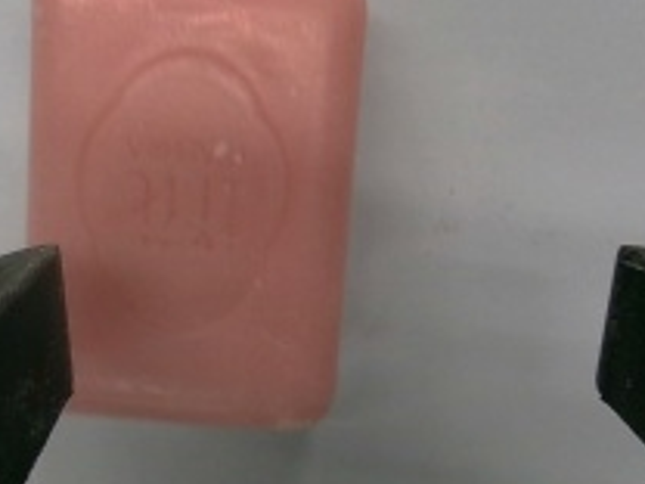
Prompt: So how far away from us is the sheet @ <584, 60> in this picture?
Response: 129 mm

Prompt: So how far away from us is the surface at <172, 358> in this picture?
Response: 105 mm

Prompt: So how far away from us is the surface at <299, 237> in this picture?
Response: 104 mm

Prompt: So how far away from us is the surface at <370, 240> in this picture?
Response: 131 mm

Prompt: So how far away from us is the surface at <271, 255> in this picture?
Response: 104 mm

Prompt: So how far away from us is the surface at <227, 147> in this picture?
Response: 101 mm

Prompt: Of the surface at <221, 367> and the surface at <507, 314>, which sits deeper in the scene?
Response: the surface at <507, 314>

